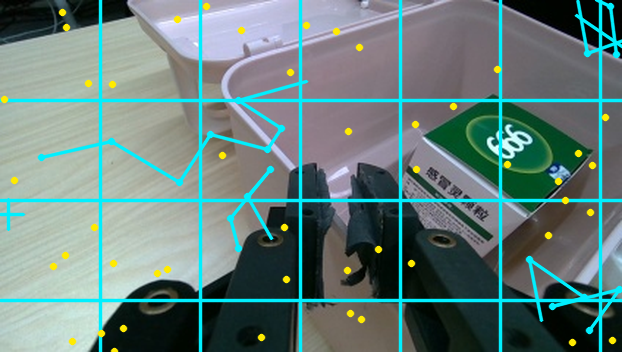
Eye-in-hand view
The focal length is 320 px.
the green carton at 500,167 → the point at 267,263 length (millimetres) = 183
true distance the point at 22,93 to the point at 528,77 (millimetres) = 458
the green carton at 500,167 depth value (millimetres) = 195
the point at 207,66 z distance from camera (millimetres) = 188
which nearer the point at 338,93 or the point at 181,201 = point at 338,93
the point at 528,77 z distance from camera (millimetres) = 232
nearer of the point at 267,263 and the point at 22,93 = point at 267,263
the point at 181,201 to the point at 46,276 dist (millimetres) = 97
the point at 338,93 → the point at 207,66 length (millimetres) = 85
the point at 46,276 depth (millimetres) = 210
